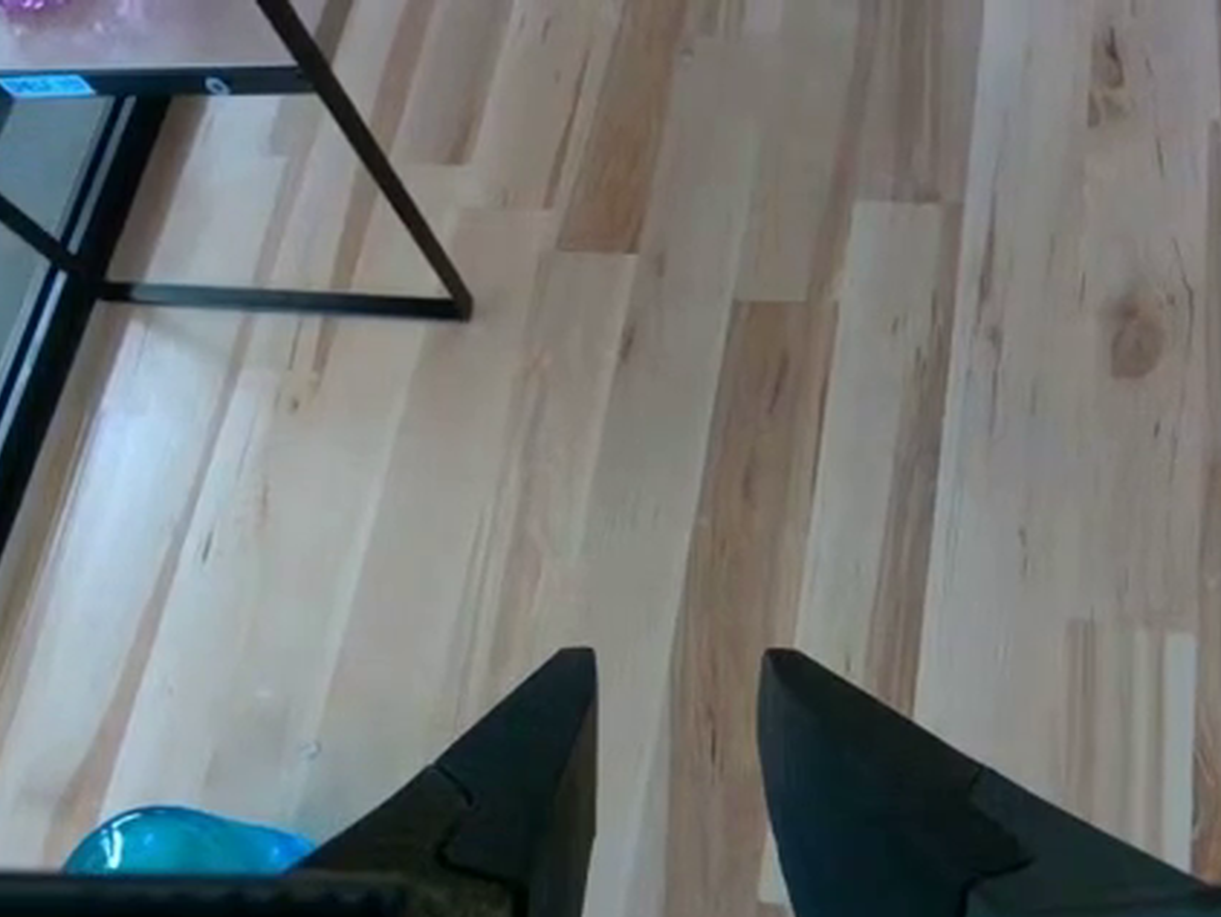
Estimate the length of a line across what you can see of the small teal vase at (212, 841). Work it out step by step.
Real size ≈ 7.9 cm
Endpoints: (85, 841), (308, 841)
Size in pixels = 308 - 85 = 223 px
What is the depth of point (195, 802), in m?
0.375
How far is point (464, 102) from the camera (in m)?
0.454
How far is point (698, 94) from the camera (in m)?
0.425
